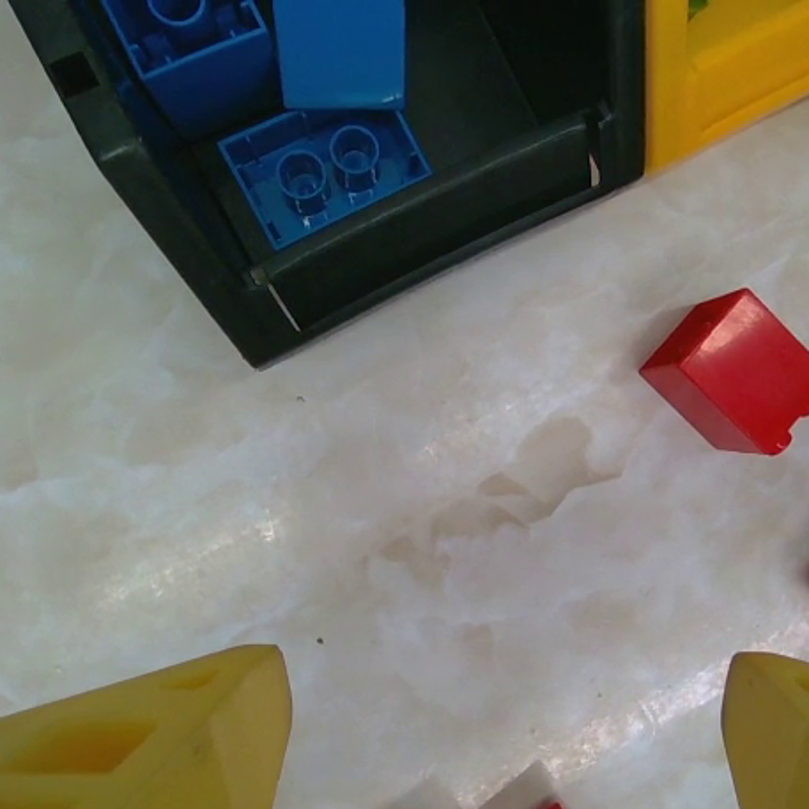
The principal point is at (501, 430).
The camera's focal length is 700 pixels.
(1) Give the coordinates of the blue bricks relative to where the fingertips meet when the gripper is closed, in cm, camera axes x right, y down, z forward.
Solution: [-4.9, -10.5, 9.3]
